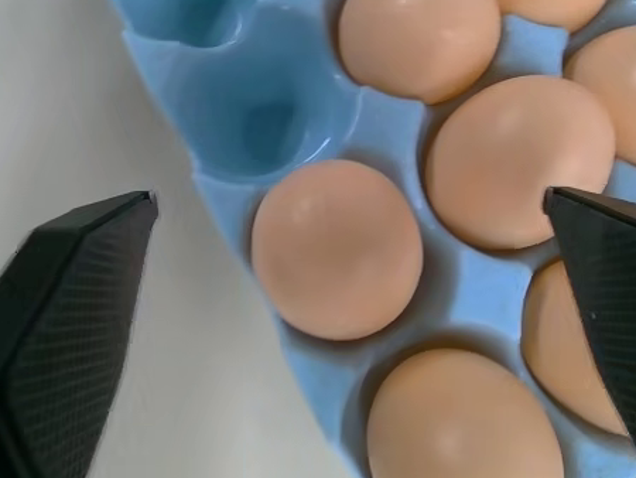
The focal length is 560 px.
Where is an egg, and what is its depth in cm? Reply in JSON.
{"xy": [337, 246], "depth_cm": 10.9}
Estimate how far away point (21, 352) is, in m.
0.057
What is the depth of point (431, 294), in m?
0.121
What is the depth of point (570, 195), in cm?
9.2
